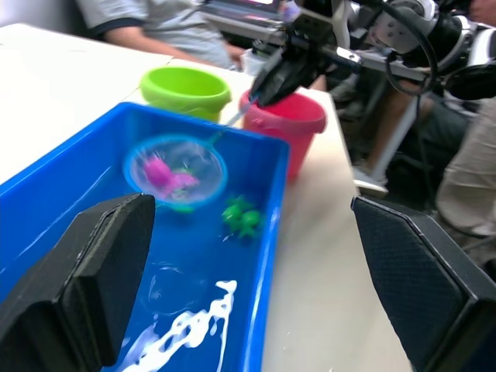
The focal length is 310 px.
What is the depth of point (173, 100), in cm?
34.7
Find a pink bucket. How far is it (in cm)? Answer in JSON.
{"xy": [291, 120], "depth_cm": 34.0}
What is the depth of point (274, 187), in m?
0.262
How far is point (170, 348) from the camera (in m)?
0.204
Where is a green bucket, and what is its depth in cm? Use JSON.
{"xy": [184, 87], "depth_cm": 43.7}
